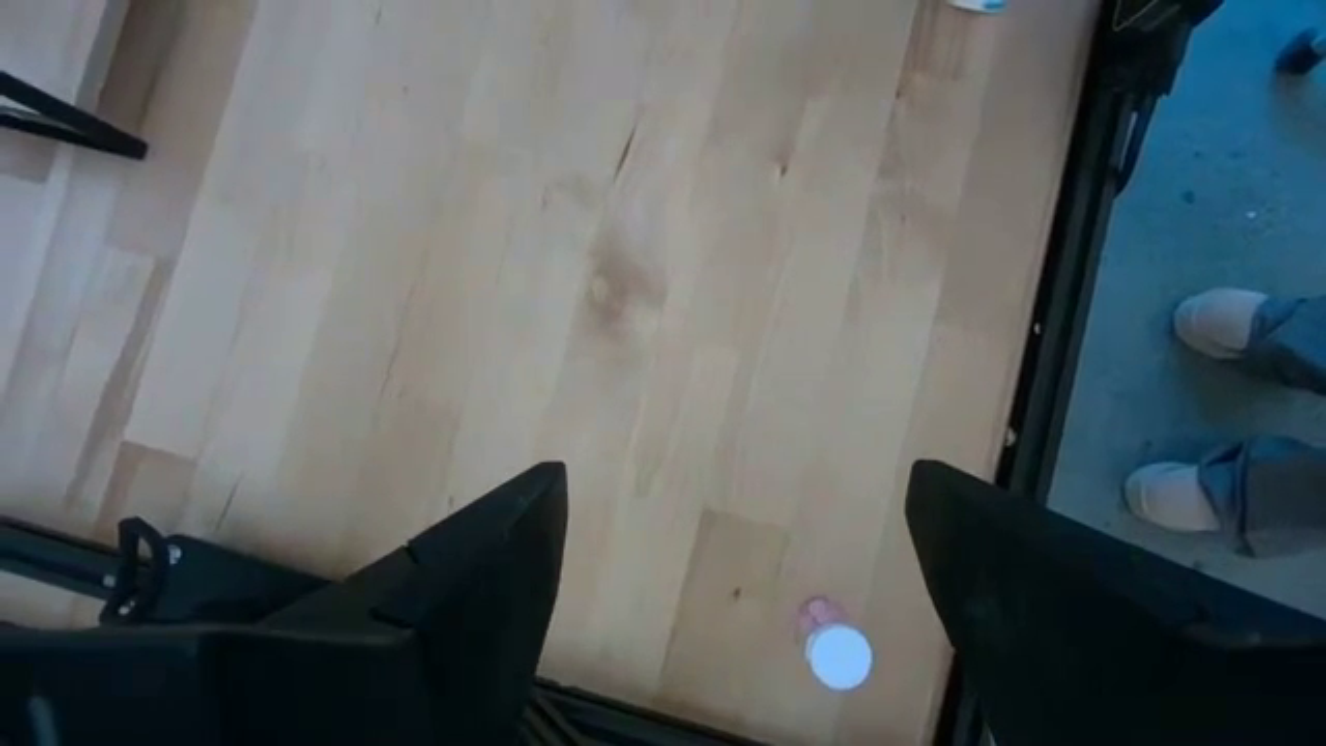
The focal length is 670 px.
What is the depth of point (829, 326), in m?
0.367
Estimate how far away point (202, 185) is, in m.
0.393
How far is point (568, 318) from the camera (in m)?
0.375
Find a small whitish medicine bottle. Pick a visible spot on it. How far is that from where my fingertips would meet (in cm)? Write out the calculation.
Where the fingertips would meet: pixel (730, 497), depth ≈ 11.0 cm
Small whitish medicine bottle: pixel (840, 655), depth ≈ 29.5 cm
Ahead = object depth − fingertip depth = 29.5 − 11.0 = 18.5 cm
Right of the fingertips ≈ 6.6 cm
Down from the fingertips ≈ 10.3 cm
Distance = √(ahead² + right² + down²) = √(18.5² + 6.6² + 10.3²) = 22.2 cm
